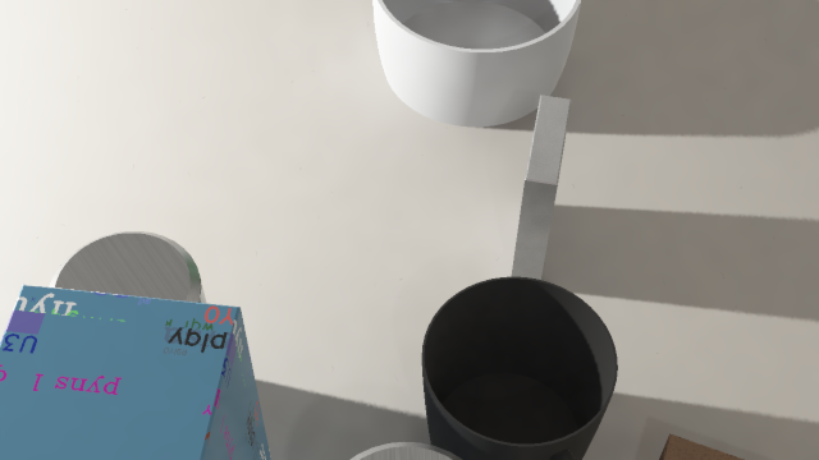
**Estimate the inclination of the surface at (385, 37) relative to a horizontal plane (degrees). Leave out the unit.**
87

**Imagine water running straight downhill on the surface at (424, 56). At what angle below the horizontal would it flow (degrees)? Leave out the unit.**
89

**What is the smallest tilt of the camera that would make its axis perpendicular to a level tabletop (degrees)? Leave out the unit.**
37

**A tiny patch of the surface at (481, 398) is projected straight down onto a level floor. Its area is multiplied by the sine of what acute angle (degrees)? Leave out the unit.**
90

